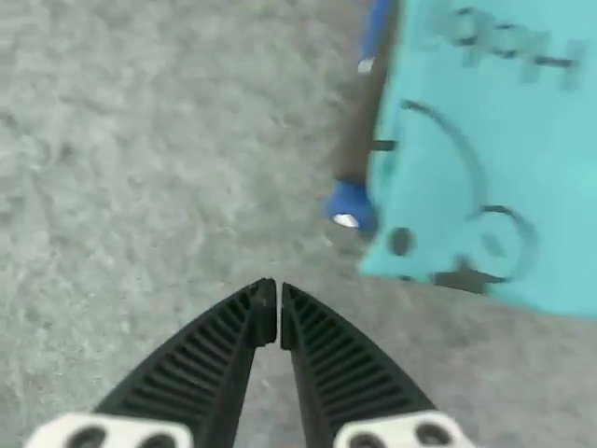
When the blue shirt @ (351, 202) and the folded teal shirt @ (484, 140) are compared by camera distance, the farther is the blue shirt.
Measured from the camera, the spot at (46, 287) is 24cm away.
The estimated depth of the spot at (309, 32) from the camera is 23cm.
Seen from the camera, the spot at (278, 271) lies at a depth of 24cm.
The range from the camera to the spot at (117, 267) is 24cm.
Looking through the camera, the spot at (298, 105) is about 23cm away.
